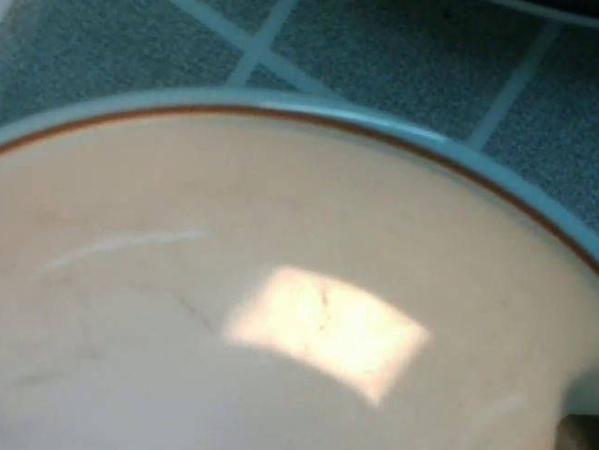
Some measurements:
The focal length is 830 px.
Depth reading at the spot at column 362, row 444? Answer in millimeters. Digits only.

117

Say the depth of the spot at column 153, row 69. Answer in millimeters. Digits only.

128

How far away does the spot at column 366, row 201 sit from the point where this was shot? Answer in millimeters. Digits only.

104

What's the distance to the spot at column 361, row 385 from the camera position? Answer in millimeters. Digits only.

116

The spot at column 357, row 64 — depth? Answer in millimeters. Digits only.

127

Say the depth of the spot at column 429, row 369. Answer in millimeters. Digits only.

115

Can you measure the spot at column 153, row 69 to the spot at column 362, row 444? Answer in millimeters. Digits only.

64

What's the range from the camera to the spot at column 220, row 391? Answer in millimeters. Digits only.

117

